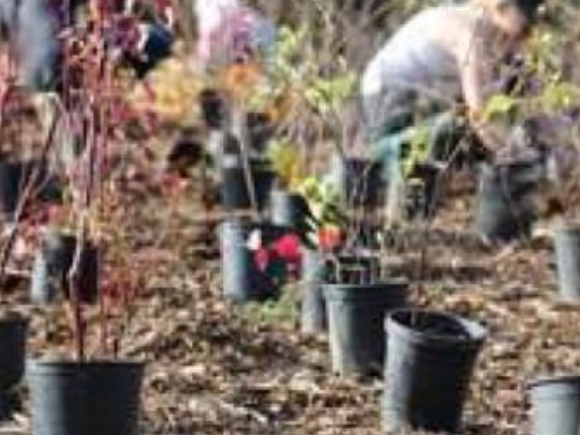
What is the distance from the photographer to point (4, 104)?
9.03 meters

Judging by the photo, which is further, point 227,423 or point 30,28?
point 30,28

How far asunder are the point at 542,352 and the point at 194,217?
13.1ft

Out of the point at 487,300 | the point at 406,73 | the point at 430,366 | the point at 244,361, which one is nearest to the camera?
the point at 430,366

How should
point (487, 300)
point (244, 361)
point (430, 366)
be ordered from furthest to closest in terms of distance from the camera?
point (487, 300)
point (244, 361)
point (430, 366)

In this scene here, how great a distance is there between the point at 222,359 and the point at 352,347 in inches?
18.1

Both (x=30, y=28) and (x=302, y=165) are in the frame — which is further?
(x=30, y=28)

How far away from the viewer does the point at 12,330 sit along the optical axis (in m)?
8.76

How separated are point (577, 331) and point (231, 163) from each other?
3672 mm

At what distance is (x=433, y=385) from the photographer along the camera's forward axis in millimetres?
8409

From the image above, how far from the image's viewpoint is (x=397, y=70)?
574 inches

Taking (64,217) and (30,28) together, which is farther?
(30,28)

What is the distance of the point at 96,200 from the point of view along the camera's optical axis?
29.7ft

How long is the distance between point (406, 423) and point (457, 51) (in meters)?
5.83

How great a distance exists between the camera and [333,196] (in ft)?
33.4

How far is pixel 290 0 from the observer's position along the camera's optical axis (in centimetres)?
2191

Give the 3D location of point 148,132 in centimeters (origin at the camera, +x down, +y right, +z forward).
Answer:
(-25, -43, 1362)

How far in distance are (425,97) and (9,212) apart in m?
1.44

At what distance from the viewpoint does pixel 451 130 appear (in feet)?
40.7

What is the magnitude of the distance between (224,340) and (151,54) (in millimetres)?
5985

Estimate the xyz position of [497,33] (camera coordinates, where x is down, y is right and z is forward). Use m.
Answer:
(-0.55, 0.63, 13.68)

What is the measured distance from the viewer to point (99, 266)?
8795mm

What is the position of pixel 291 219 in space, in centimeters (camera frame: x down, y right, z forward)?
(1, 1, 1317)
